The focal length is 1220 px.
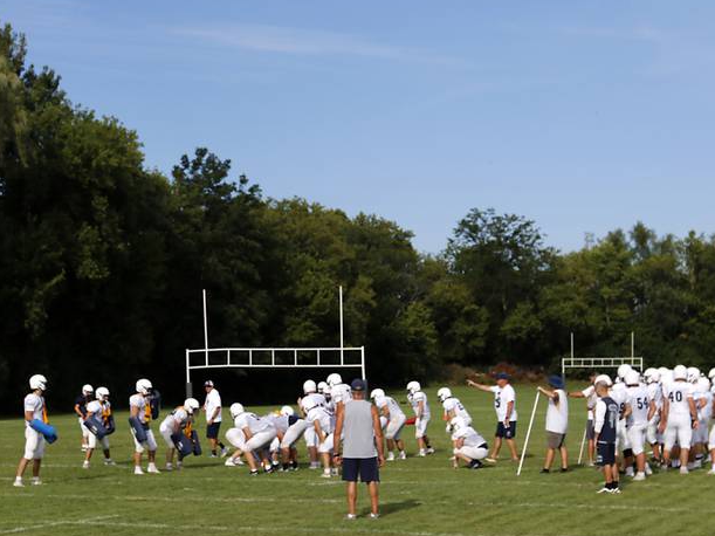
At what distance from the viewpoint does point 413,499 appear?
18391 millimetres

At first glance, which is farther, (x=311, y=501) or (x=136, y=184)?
(x=136, y=184)

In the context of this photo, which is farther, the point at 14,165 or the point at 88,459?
the point at 14,165

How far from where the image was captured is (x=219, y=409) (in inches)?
1062

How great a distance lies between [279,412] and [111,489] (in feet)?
16.9

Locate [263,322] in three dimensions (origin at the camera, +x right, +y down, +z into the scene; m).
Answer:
(-5.79, 3.37, 75.18)

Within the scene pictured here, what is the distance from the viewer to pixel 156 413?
83.1 ft

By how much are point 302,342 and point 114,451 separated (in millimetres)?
49385

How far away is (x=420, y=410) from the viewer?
2588 centimetres

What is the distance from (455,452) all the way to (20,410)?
39.3m

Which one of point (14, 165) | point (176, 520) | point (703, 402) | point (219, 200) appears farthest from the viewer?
point (219, 200)

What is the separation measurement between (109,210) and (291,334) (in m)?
20.7

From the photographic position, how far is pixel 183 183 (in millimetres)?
78743

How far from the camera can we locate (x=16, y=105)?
2066 inches

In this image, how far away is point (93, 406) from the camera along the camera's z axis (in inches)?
984

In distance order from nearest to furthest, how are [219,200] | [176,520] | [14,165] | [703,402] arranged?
[176,520] → [703,402] → [14,165] → [219,200]

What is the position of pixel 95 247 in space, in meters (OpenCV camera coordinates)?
(-12.75, -1.00, 58.80)

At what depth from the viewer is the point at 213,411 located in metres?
26.7

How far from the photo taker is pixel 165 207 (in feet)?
231

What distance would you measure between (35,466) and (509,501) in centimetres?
855

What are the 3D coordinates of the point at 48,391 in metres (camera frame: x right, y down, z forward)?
(-15.29, 6.12, 59.82)

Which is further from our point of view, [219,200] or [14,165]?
[219,200]

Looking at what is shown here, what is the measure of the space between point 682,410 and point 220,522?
9158 millimetres
